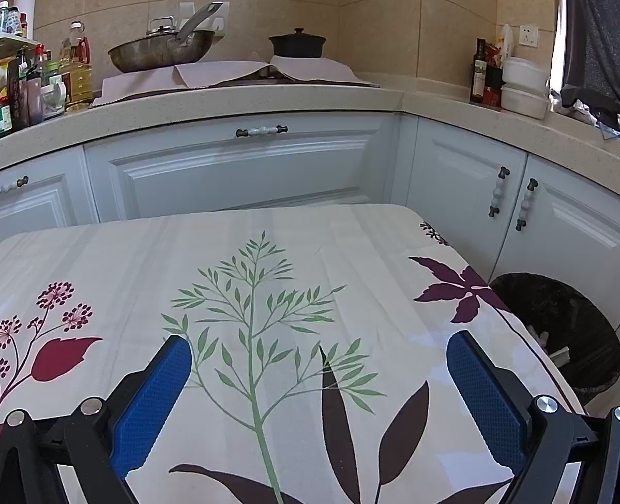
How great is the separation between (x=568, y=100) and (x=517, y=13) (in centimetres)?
42.3

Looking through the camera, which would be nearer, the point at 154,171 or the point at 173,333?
the point at 173,333

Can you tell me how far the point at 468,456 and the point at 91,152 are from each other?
0.73 metres

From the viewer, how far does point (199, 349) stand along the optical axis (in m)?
0.24

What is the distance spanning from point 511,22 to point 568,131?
49.0 centimetres

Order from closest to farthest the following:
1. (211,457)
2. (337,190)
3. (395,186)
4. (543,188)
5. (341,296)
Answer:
(211,457) → (341,296) → (543,188) → (337,190) → (395,186)

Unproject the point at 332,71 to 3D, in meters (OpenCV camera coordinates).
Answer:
(0.061, -0.507, 0.786)

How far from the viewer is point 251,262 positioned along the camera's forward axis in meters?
0.36

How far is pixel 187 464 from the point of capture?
158 millimetres

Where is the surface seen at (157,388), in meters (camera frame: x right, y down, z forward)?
(-0.048, 0.043, 0.085)

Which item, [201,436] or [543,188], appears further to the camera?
[543,188]

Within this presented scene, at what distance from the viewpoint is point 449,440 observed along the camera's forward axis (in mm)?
175

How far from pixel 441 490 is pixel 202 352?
207mm

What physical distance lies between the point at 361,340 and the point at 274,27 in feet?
3.98

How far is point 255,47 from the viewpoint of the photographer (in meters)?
1.01

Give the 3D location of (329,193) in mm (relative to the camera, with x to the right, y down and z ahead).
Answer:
(51, -155, 836)

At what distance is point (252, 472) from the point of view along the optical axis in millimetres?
159

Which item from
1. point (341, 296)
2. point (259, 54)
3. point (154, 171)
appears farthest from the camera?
point (259, 54)

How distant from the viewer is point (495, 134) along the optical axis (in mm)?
550

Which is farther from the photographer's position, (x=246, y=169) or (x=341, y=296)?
(x=246, y=169)

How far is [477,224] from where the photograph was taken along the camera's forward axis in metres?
0.68

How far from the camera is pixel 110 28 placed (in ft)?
2.39

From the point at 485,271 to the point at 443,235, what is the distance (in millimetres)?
158
